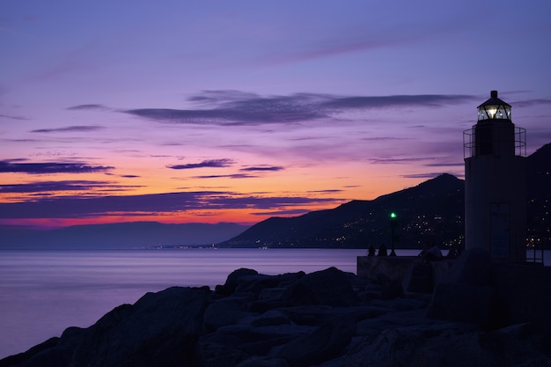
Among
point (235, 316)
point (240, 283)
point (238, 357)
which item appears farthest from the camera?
point (240, 283)

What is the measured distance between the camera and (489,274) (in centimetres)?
1371

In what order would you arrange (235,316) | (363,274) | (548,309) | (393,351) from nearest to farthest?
(393,351) < (548,309) < (235,316) < (363,274)

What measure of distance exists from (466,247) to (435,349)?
13.5 m

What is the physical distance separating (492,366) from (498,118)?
1416 cm

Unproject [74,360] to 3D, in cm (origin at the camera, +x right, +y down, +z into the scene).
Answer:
(-237, 208, 810)

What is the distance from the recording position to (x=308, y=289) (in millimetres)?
14867

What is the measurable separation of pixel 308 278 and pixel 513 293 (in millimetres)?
4453

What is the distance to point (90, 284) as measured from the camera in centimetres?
6494

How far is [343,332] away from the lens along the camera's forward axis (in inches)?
372

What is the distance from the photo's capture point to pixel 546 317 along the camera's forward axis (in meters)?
11.4

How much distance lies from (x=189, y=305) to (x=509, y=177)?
42.0ft

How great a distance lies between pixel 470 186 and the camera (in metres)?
19.2

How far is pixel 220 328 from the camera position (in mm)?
12320

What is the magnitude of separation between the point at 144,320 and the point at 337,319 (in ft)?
10.3

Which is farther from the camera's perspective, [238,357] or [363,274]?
[363,274]

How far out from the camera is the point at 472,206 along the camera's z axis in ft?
62.4

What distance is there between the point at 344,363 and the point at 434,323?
4241mm

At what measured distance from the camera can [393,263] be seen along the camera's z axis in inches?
966

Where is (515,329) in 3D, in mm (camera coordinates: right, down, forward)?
(3420, 2084, 9805)

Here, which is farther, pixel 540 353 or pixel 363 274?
pixel 363 274

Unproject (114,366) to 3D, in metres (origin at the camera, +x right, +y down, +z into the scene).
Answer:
(-1.79, 2.04, 7.67)

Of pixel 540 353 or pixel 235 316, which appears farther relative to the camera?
pixel 235 316
